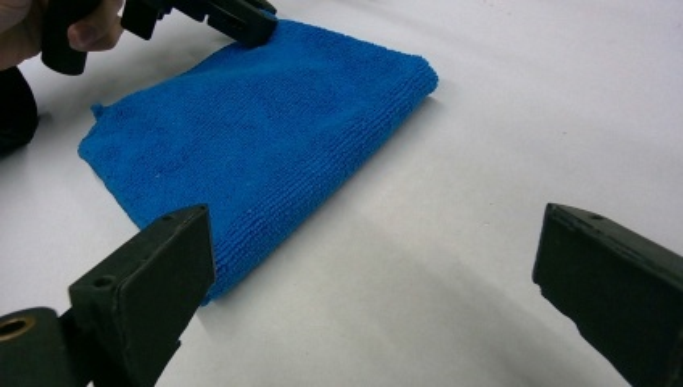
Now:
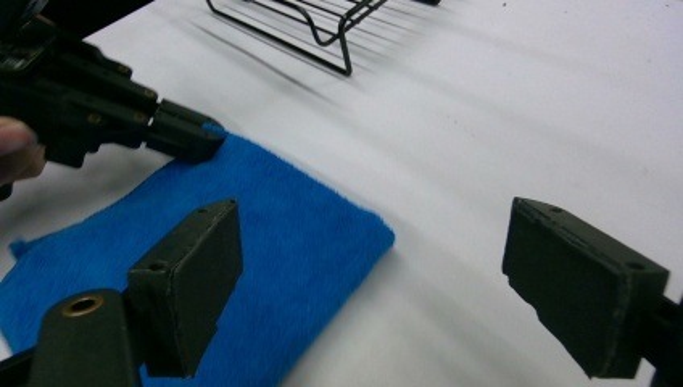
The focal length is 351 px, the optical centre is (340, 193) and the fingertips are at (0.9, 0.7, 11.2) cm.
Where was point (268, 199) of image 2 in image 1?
[320, 62]
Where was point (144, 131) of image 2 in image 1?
[208, 1]
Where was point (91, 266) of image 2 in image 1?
[165, 112]
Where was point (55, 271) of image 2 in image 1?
[135, 120]
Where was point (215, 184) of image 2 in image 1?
[269, 59]
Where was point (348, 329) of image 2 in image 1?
[389, 165]
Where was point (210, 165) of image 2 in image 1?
[265, 46]
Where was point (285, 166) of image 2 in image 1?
[335, 35]
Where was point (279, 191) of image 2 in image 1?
[331, 54]
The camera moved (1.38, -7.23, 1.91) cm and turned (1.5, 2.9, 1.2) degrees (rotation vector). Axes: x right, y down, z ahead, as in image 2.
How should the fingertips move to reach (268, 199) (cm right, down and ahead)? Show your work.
Same point in image 1: (320, 62)
Lens distortion: small
Without the rotation = (320, 62) rotated by (-1.5, -2.9, -1.2) degrees = (300, 72)
Shift in y = 72 − 199 = -127 px
Pixels from centre = 72 − 193 = -121 px
Depth = (focal length × move down − pixels from centre × move ahead) ÷ shift = (351 × (-7.23) − (-121) × 1.91) ÷ (-127) = (-2537.73 − (-231.11)) ÷ (-127) = -2306.62 ÷ (-127) = 18.2 cm
Right of the camera = (x − centre x) × depth ÷ focal length = (268 − 340) × 18.2 ÷ 351 = -3.7 cm
Down from the camera = (y − centre y) × depth ÷ focal length = (199 − 193) × 18.2 ÷ 351 = 0.3 cm
Offset = (right, down, depth) − fingertips = (-3.7, 0.3, 18.2) − (0.9, 0.7, 11.2) = (-4.6, -0.4, 7.0) cm
Between the fingers? no
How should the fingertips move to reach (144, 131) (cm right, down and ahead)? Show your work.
Same point in image 1: (208, 1)
Lens distortion: small
Without the rotation = (208, 1) rotated by (-1.5, -2.9, -1.2) degrees = (185, 12)
Shift in y = 12 − 131 = -119 px
Pixels from centre = 12 − 193 = -181 px
Depth = (focal length × move down − pixels from centre × move ahead) ÷ shift = (351 × (-7.23) − (-181) × 1.91) ÷ (-119) = (-2537.73 − (-345.71)) ÷ (-119) = -2192.02 ÷ (-119) = 18.4 cm
Right of the camera = (x − centre x) × depth ÷ focal length = (144 − 340) × 18.4 ÷ 351 = -10.3 cm
Down from the camera = (y − centre y) × depth ÷ focal length = (131 − 193) × 18.4 ÷ 351 = -3.3 cm
Offset = (right, down, depth) − fingertips = (-10.3, -3.3, 18.4) − (0.9, 0.7, 11.2) = (-11.2, -4.0, 7.2) cm
Between the fingers? no
